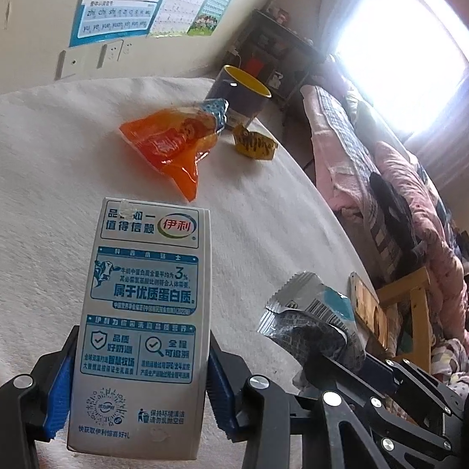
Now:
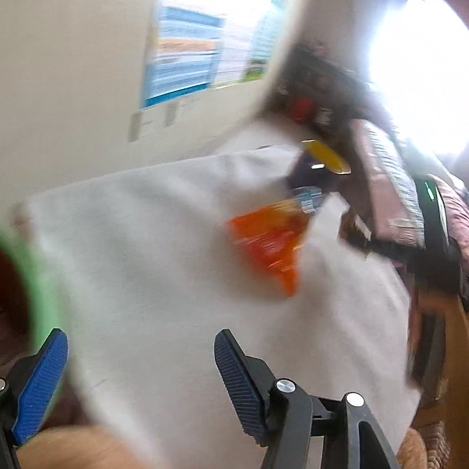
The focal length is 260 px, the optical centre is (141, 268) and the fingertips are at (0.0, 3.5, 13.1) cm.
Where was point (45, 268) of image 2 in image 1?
out of view
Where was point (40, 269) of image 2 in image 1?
out of view
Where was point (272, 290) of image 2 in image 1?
[165, 193]
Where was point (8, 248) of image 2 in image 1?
out of view
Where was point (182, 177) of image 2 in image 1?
[79, 91]
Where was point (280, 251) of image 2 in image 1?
[174, 150]
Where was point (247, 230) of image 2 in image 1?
[140, 132]
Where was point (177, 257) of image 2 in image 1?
[57, 157]
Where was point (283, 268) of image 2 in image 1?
[177, 169]
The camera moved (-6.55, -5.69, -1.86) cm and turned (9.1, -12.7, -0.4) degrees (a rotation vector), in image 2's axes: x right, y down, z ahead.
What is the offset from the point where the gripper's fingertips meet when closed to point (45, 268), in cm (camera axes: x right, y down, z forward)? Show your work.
In image 1: out of view, so can't triangulate
Depth ~ 23.6 cm
Right of the camera ~ -9.1 cm
Down from the camera ~ -0.1 cm
From the fingertips = (right, down, depth) - fingertips = (-9.1, -0.1, 23.6) - (0.0, 3.5, 13.1) = (-9.1, -3.6, 10.5) cm
Would the fingertips close on that exact spot? no
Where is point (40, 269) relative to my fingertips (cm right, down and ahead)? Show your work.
In image 1: out of view, so can't triangulate
Depth ~ 20.9 cm
Right of the camera ~ -8.5 cm
Down from the camera ~ 0.0 cm
From the fingertips = (right, down, depth) - fingertips = (-8.5, 0.0, 20.9) - (0.0, 3.5, 13.1) = (-8.5, -3.5, 7.8) cm
Would the fingertips close on that exact spot? no
